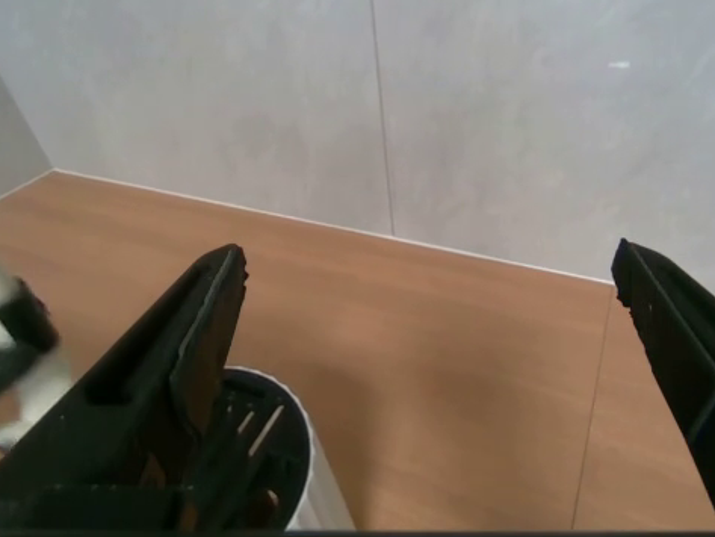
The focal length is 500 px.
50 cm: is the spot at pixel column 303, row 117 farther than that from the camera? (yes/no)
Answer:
yes
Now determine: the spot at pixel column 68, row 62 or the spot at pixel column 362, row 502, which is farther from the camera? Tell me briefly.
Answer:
The spot at pixel column 68, row 62, it's more distant.
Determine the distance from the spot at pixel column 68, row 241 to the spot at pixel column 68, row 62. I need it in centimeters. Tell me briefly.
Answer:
It comes to 29.7 cm.
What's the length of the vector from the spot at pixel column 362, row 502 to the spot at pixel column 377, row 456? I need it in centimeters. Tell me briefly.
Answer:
It comes to 4.8 cm.
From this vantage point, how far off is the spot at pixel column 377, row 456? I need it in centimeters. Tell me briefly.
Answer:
About 48.6 cm from the camera.
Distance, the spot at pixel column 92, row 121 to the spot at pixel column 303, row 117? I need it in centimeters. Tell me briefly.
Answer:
It comes to 45.3 cm.
